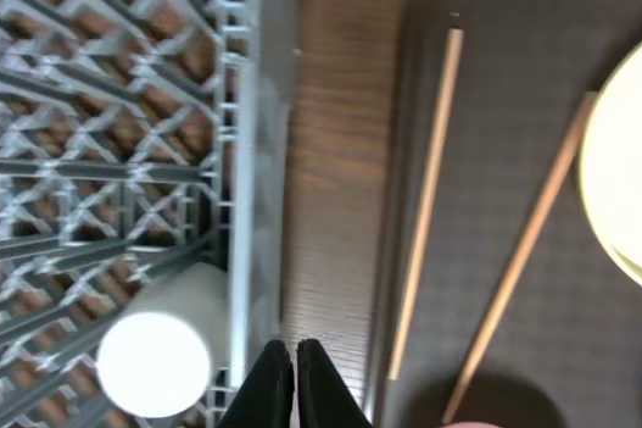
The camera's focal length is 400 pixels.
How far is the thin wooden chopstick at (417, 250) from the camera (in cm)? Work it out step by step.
Real span ≈ 24.1 cm
Opposite edges: (396, 378), (456, 29)
Span in pixels = sqrt((456 - 396)^2 + (378 - 29)^2) = 354 px
Distance from the camera = focal length * real span / span in pixels = 400 * 24.1 / 354 = 27.2 cm
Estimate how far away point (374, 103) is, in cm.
27.0
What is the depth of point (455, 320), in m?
0.274
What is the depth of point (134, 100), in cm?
27.3
